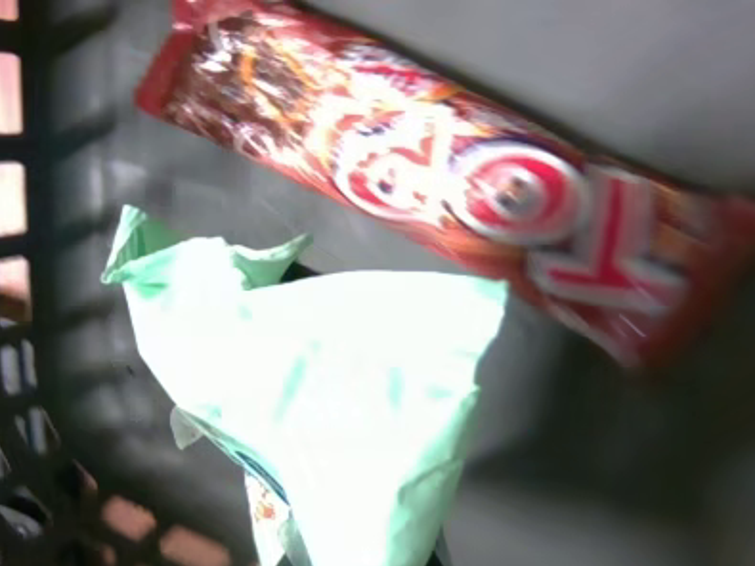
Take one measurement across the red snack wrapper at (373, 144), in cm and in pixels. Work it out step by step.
Actual span: about 17.8 cm
Opposite edges: (158, 51), (712, 293)
Apparent span = sqrt((712 - 158)^2 + (293 - 51)^2) = 605 px
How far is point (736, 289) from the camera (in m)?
0.170
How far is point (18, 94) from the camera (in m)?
0.219
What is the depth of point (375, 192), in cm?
17.6
